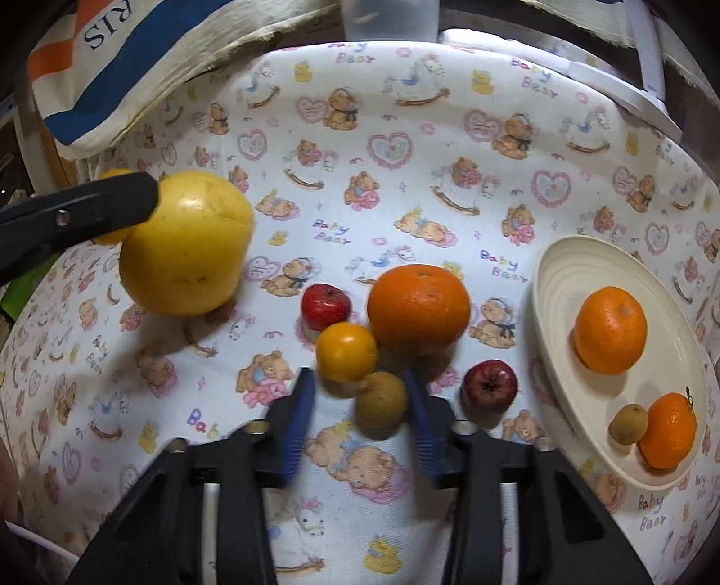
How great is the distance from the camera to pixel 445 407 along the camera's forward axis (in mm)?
89

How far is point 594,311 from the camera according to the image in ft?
0.35

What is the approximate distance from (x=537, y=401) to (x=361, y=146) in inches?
8.39

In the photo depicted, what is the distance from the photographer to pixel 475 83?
0.429 feet

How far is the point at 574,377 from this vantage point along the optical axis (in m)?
0.12

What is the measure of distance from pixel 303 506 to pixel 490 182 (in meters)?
0.23

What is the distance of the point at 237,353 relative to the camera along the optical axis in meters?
0.14

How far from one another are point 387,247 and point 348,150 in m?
0.09

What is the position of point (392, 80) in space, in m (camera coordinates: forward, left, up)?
(0.147, -0.023, 0.157)

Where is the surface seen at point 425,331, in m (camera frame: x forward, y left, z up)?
(0.113, -0.028, -0.012)

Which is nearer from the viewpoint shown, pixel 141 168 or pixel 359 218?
pixel 359 218

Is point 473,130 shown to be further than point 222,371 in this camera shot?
Yes

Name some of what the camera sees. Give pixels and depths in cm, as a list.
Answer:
- small orange fruit (345,352): 11.3 cm
- big yellow fruit (187,243): 10.7 cm
- cream plate (554,288): 15.3 cm
- small brown kiwi (380,403): 10.2 cm

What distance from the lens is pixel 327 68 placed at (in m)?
0.15

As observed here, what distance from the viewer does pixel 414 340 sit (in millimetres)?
116

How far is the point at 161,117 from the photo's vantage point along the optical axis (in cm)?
20.2

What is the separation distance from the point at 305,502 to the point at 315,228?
186 millimetres
